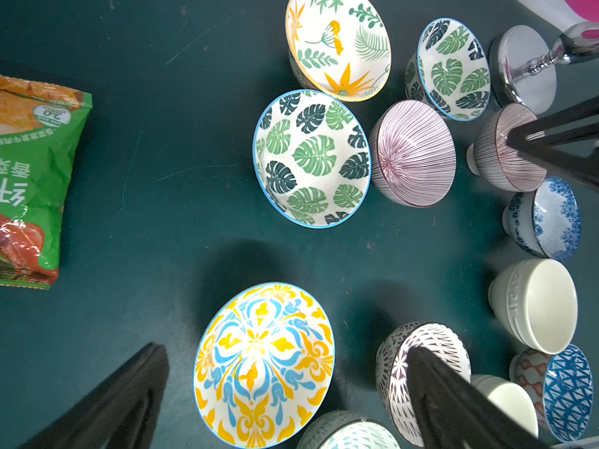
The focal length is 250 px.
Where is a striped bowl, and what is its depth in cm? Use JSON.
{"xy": [411, 139], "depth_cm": 30.6}
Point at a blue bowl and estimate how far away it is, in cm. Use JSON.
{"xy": [541, 216], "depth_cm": 38.0}
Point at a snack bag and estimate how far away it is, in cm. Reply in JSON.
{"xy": [7, 125], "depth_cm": 17.0}
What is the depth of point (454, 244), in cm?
35.8
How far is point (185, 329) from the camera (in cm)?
23.5
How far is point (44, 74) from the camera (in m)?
0.211
